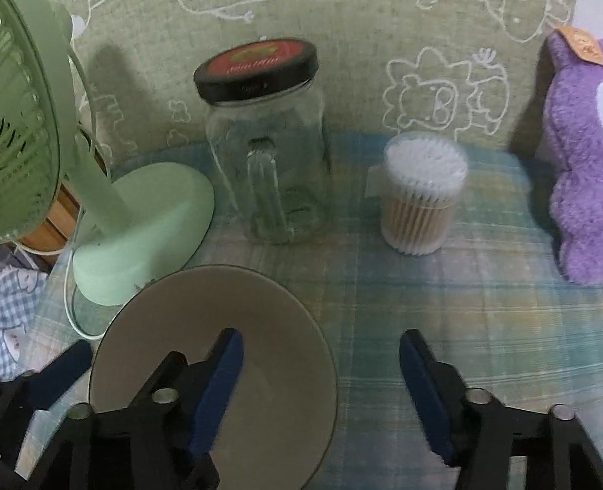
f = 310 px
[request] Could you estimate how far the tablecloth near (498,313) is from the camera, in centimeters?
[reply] 18.1
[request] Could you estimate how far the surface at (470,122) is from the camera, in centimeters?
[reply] 25.7
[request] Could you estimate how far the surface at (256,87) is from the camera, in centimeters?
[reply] 13.6
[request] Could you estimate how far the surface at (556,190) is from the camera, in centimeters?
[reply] 18.1
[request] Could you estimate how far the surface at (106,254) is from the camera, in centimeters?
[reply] 24.2
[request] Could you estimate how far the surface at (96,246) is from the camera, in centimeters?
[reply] 25.0
